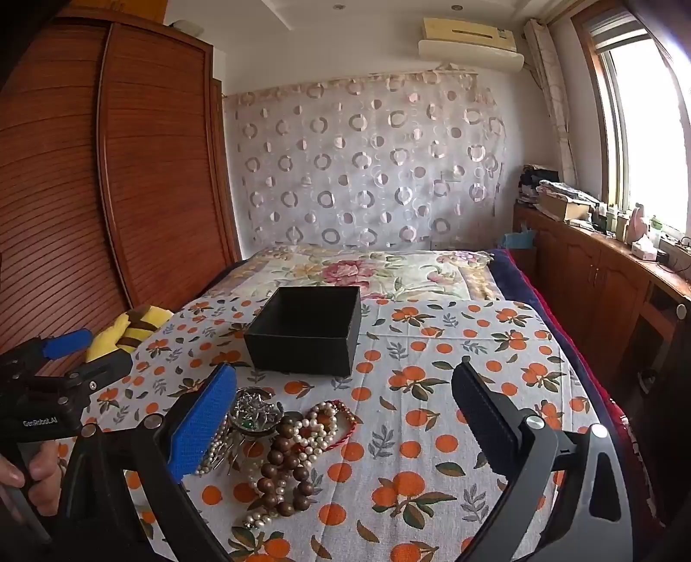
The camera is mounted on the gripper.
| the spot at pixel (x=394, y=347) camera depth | 34.0 centimetres. |
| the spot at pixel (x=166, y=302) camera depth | 95.4 centimetres. |
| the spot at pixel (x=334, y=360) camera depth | 29.0 centimetres. |
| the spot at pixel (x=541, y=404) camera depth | 21.1 centimetres. |
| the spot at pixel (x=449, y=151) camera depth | 175.9 centimetres. |
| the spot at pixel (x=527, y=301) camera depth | 88.6 centimetres. |
